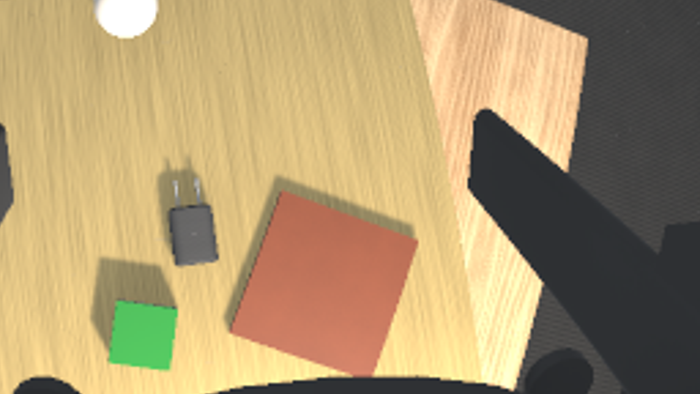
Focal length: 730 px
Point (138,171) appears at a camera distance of 43.1 cm.
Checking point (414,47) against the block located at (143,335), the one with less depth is the block located at (143,335).
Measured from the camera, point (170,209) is 41.6 cm away.
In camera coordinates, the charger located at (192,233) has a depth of 41.5 cm.
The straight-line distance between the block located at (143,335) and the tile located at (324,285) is 11.2 cm.
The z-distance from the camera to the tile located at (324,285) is 44.1 cm.
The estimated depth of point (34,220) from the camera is 41.2 cm.
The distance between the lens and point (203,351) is 42.7 cm.
